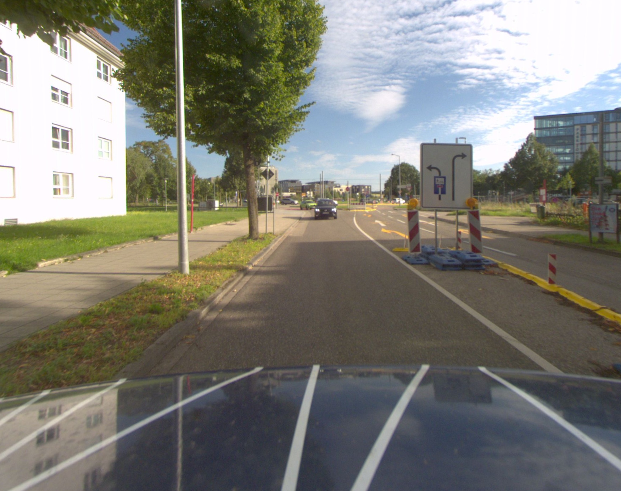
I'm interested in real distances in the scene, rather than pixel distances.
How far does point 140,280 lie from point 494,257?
8.83m

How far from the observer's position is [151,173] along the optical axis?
5624 cm

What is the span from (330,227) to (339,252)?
9.28 meters

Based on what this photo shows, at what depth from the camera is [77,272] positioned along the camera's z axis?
729 cm

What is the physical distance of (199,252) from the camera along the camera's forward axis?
10057mm

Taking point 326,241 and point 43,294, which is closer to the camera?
point 43,294

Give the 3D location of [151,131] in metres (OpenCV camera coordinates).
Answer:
(-4.56, -3.27, 8.99)

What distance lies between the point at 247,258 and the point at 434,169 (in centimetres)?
552

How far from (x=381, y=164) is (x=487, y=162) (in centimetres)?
240

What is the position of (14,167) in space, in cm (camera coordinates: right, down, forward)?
(-1437, -383, 1559)

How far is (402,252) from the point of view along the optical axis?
9.56 metres

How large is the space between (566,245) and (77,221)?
2200cm

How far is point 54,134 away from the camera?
58.8ft

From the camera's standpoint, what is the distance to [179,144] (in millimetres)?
6108

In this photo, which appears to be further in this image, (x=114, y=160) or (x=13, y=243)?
(x=114, y=160)

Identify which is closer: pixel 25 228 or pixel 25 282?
pixel 25 282

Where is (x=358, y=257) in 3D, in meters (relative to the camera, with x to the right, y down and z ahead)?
(1.42, 0.31, 9.54)

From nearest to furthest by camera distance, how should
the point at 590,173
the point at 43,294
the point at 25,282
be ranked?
the point at 43,294 → the point at 25,282 → the point at 590,173

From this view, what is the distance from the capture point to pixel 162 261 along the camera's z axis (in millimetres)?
8703

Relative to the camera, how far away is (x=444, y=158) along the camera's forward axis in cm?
747

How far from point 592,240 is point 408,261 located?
7.16 meters

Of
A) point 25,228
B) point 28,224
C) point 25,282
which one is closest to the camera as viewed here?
point 25,282

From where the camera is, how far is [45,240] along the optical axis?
11.2m
